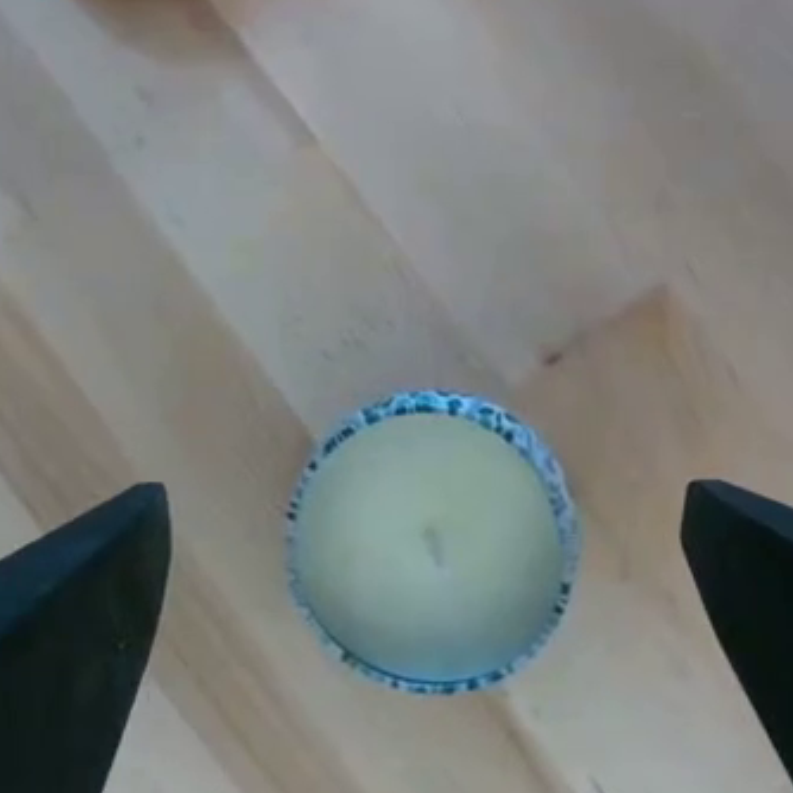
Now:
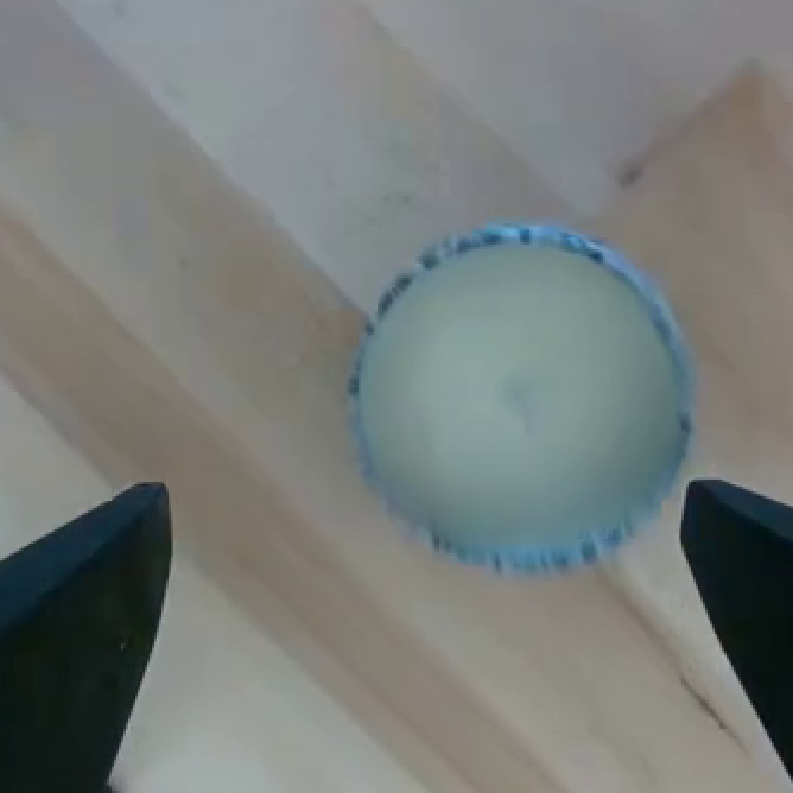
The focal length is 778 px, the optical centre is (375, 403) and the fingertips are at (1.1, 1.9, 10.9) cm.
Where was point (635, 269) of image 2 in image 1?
[541, 446]
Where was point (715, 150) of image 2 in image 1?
[625, 352]
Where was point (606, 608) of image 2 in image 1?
[487, 730]
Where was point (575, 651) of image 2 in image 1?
[455, 767]
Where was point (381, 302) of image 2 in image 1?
[326, 444]
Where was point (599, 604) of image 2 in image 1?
[481, 726]
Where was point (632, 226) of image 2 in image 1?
[548, 401]
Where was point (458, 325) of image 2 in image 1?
[389, 474]
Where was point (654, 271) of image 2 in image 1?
[558, 445]
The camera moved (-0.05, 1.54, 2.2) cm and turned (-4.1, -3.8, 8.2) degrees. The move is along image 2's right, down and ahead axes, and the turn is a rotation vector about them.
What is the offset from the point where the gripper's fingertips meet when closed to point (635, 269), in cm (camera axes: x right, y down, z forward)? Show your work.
Same point in image 1: (541, 446)
Lens distortion: small
With the camera's turn undone = (541, 446) rotated by (4.1, 3.8, -8.2) degrees = (596, 362)
Disparity in y = 362 - 269 = 93 px
Pixels from centre = 362 - 403 = -41 px
Depth = (focal length * move down - pixels from centre * move ahead) / disparity = (778 * 1.54 - (-41) * 2.2) / 93 = (1198.12 - (-90.2)) / 93 = 1288.32 / 93 = 13.9 cm
Right of the camera = (x - centre x) * depth / focal length = (635 - 375) * 13.9 / 778 = 4.6 cm
Down from the camera = (y - centre y) * depth / focal length = (269 - 403) * 13.9 / 778 = -2.4 cm
From the fingertips = (right, down, depth) - fingertips = (4.6, -2.4, 13.9) - (1.1, 1.9, 10.9) = (3.5, -4.3, 3.0) cm
Between the fingers? no
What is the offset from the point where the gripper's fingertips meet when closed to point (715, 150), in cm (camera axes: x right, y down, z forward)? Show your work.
Same point in image 1: (625, 352)
Lens distortion: small
With the camera's turn undone = (625, 352) rotated by (4.1, 3.8, -8.2) degrees = (671, 254)
Disparity in y = 254 - 150 = 104 px
Pixels from centre = 254 - 403 = -149 px
Depth = (focal length * move down - pixels from centre * move ahead) / disparity = (778 * 1.54 - (-149) * 2.2) / 104 = (1198.12 - (-327.8)) / 104 = 1525.92 / 104 = 14.7 cm
Right of the camera = (x - centre x) * depth / focal length = (715 - 375) * 14.7 / 778 = 6.4 cm
Down from the camera = (y - centre y) * depth / focal length = (150 - 403) * 14.7 / 778 = -4.8 cm
From the fingertips = (right, down, depth) - fingertips = (6.4, -4.8, 14.7) - (1.1, 1.9, 10.9) = (5.3, -6.7, 3.8) cm
Between the fingers? no
